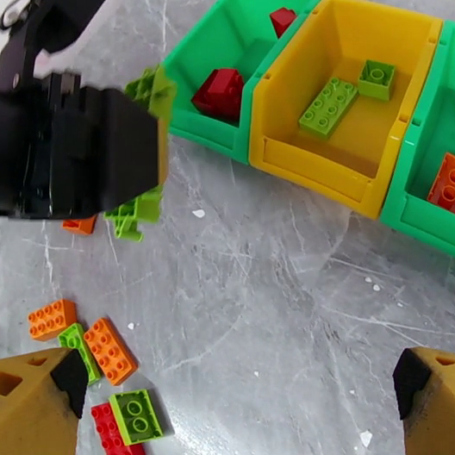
To set a sponge in the same half of the image as the small lime-green studded plastic brick near (134,412), should the robot put it in the right or left half?
A. left B. right
Answer: A
Suppose a robot drags the small lime-green studded plastic brick near (134,412) a little to the right. Relative to the image, is that toward the centre or away from the centre?
A. toward the centre B. away from the centre
Answer: A
